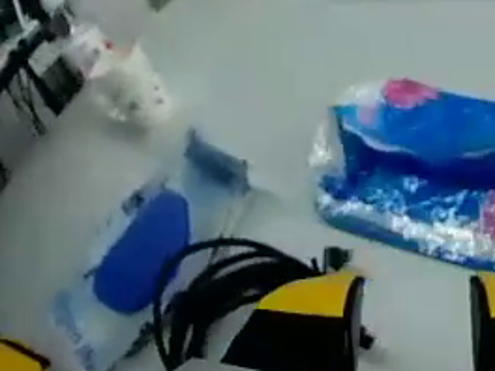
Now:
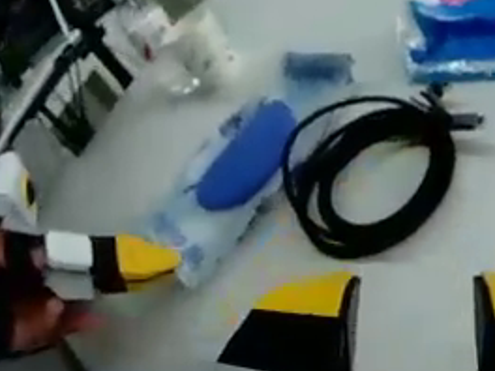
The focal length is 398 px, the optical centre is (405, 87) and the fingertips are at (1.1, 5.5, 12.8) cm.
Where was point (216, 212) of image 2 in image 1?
[111, 311]
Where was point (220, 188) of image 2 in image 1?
[113, 287]
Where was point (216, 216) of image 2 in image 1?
[111, 316]
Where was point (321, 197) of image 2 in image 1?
[192, 347]
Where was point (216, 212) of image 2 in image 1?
[111, 312]
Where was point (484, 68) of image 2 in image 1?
[416, 235]
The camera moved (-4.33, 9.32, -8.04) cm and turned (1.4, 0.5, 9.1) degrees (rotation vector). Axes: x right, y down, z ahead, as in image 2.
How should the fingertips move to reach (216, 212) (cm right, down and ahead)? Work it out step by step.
In image 1: (111, 311)
Lens distortion: too large to triangulate
Depth ≈ 26.4 cm
Right of the camera ≈ -14.2 cm
Down from the camera ≈ 9.4 cm
From the fingertips = (right, down, depth) − fingertips = (-14.2, 9.4, 26.4) − (1.1, 5.5, 12.8) = (-15.3, 3.9, 13.6) cm
Would closing now pinch that exact spot? no
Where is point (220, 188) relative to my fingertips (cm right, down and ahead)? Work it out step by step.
In image 1: (113, 287)
Lens distortion: too large to triangulate
Depth ≈ 27.7 cm
Right of the camera ≈ -14.3 cm
Down from the camera ≈ 7.8 cm
From the fingertips = (right, down, depth) − fingertips = (-14.3, 7.8, 27.7) − (1.1, 5.5, 12.8) = (-15.4, 2.3, 14.9) cm
Would closing now pinch that exact spot? no
